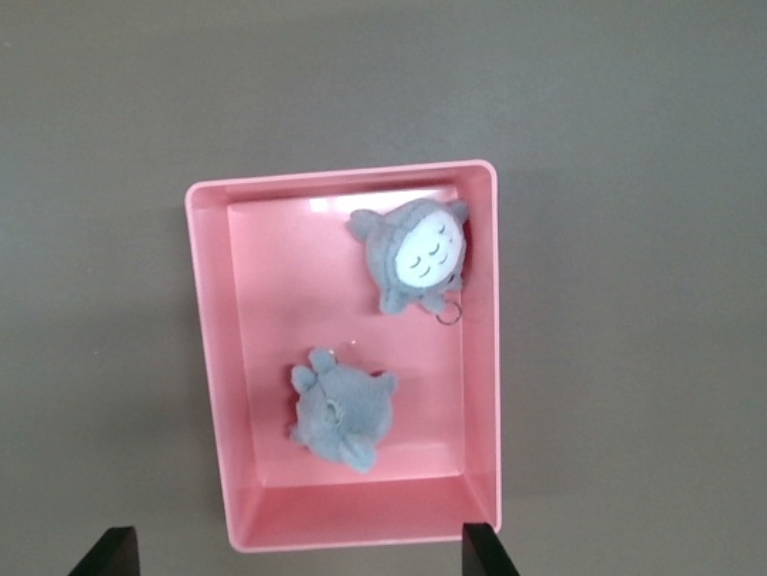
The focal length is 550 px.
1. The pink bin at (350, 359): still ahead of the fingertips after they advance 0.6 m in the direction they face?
nope
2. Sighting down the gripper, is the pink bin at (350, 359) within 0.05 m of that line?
yep
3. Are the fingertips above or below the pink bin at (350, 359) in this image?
below
